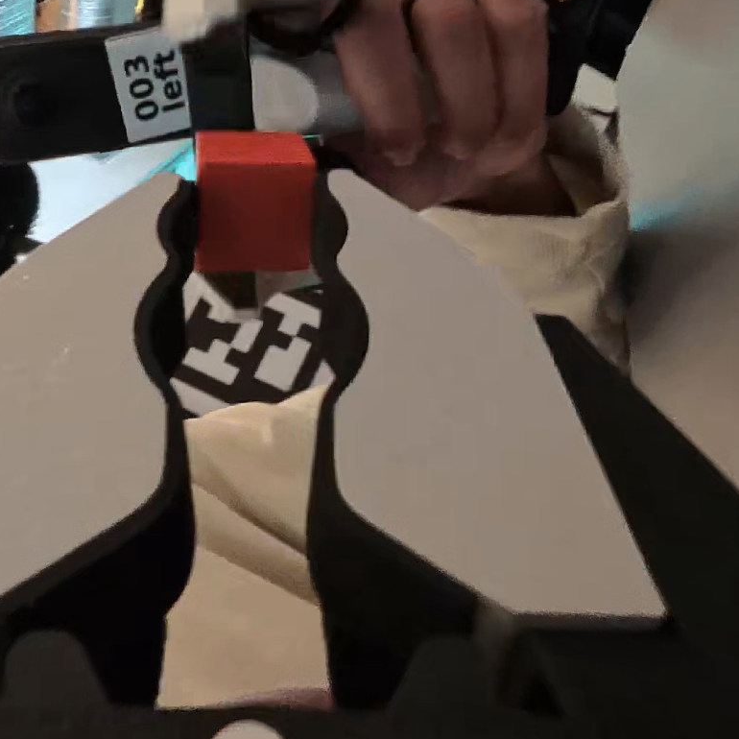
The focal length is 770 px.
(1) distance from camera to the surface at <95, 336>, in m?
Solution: Depth: 0.087 m.
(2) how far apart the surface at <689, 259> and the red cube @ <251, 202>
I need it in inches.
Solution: About 10.7 in apart.
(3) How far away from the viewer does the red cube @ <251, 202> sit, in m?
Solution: About 0.122 m.
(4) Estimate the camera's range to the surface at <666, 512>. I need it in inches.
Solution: It's about 3.1 in away.
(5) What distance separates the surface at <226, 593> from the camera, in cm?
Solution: Looks like 43.6 cm.
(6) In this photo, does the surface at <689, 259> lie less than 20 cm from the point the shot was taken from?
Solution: No.
